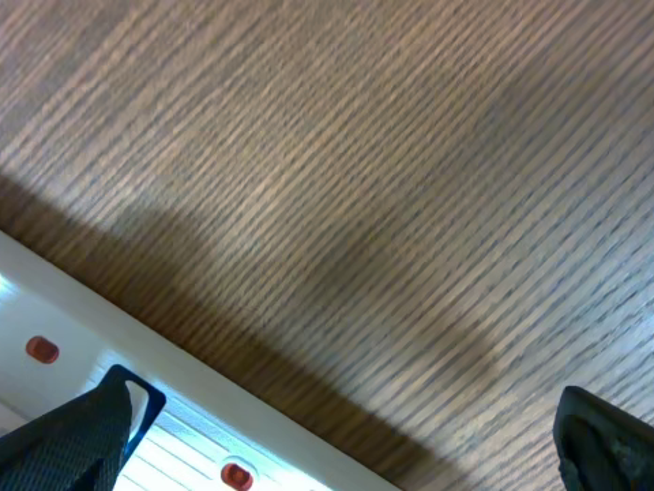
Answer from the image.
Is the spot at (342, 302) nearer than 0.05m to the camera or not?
No
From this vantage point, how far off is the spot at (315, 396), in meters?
Roughly 0.118m from the viewpoint.
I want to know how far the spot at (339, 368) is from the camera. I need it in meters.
It's 0.116m away.
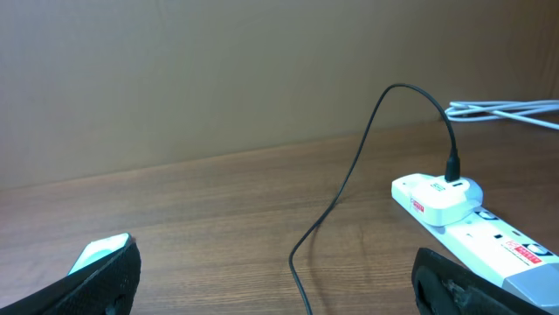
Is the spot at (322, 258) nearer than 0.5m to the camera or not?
Yes
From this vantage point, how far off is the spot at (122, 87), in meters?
Roughly 0.591m from the viewpoint.
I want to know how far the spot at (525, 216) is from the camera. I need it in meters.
It's 0.316m away.
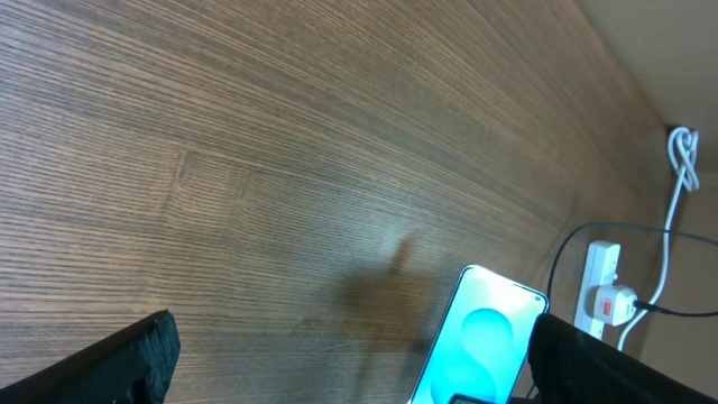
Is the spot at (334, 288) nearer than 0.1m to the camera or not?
No
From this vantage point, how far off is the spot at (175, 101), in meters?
Roughly 0.192m from the viewpoint.
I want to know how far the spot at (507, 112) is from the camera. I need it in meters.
It's 0.355m away.
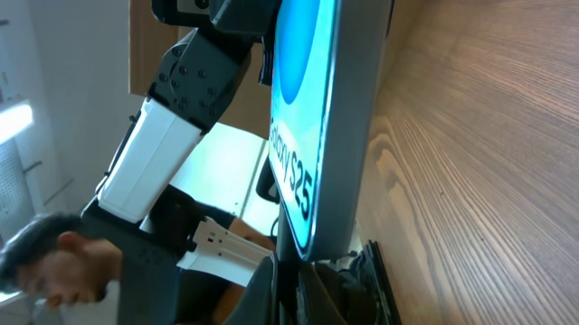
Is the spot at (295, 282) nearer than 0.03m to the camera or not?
No
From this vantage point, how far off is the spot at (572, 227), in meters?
Roughly 0.266m from the viewpoint.
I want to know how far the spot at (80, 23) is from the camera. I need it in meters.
It's 2.205m away.
